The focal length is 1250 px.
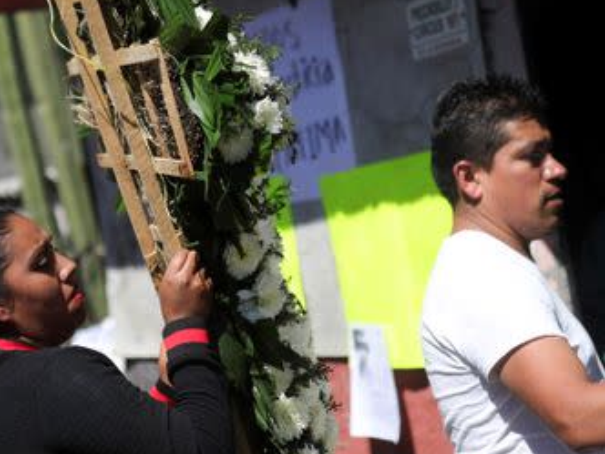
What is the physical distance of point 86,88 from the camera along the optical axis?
2.36 m

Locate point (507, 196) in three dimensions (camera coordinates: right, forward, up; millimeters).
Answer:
(428, 2640, 65)

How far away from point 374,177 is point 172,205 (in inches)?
87.8

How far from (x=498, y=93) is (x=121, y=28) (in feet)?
2.73

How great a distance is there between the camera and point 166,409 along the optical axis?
225 centimetres

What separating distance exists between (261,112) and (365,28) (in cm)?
216

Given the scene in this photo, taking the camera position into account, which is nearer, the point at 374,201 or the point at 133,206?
the point at 133,206

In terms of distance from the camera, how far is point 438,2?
4068 millimetres

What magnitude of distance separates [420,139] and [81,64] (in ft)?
6.80

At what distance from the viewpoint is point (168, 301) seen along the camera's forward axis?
7.53 ft

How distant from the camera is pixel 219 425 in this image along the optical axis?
225cm

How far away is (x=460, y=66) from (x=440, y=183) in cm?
130

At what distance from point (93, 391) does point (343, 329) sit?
2.66 metres

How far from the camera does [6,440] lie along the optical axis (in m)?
2.38

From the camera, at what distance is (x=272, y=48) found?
8.36 feet

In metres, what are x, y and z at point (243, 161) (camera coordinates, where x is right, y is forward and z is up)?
(-0.11, 2.39, 0.13)

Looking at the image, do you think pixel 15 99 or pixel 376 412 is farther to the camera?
pixel 15 99

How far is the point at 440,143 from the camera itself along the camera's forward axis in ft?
9.01

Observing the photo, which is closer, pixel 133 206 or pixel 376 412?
pixel 133 206

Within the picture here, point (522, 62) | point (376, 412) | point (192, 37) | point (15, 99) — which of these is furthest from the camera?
point (15, 99)

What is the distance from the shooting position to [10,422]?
2.37 metres

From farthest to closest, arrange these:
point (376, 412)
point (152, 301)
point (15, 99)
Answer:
1. point (15, 99)
2. point (152, 301)
3. point (376, 412)

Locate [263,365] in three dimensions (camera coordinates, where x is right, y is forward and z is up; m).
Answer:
(-0.08, 2.48, -0.27)
